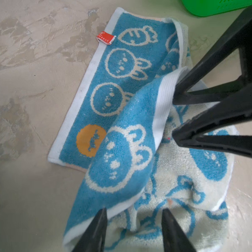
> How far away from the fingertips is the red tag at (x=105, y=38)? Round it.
22 centimeters in a straight line.
